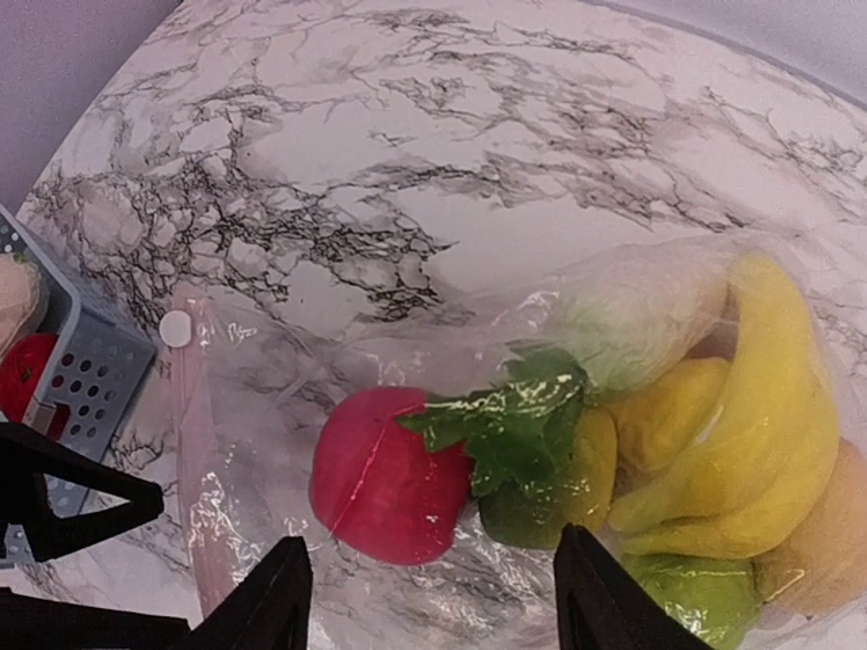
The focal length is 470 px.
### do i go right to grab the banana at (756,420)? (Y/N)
Y

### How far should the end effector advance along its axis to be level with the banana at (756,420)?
0.032 m

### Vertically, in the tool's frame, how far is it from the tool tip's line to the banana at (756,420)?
up: 0.006 m

